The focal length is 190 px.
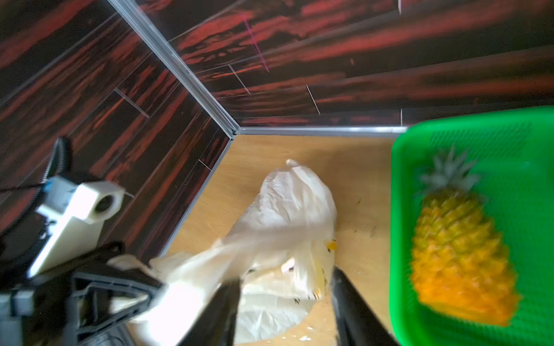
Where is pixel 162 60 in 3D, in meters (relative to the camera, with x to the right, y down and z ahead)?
(-0.413, -0.362, 0.674)

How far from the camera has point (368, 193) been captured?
0.458 meters

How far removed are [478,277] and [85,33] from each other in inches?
37.15

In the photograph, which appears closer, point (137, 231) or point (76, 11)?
point (76, 11)

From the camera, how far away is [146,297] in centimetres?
18.8

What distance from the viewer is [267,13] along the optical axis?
419 mm

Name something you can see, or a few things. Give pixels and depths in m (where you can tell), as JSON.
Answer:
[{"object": "knobbly orange pineapple", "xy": [458, 248], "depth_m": 0.252}, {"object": "green mesh basket", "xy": [401, 209]}]

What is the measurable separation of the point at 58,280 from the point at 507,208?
0.595 metres

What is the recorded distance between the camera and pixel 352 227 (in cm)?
43.4

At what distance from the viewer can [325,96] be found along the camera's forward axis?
54.5 cm

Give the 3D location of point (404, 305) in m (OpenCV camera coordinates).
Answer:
(0.173, 0.175, 0.270)

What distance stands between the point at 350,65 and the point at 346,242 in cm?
36.8

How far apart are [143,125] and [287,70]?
51.5 cm

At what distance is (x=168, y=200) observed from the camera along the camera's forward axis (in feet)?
2.486

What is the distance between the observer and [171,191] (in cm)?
76.1

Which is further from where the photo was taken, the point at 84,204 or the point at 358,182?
the point at 358,182

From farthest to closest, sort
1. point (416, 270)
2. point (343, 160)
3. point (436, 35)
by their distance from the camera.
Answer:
1. point (343, 160)
2. point (436, 35)
3. point (416, 270)

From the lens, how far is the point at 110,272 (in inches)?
7.20
